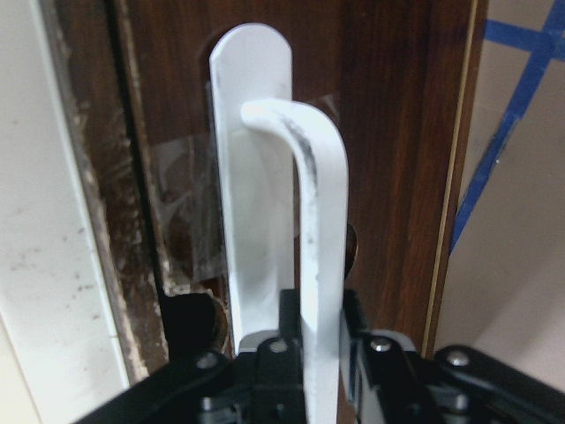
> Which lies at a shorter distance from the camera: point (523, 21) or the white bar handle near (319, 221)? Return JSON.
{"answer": "white bar handle near (319, 221)"}
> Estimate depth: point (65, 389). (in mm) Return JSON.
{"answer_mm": 129}
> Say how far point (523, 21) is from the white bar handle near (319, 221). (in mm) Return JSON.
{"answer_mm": 165}
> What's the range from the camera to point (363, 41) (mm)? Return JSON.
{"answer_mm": 162}
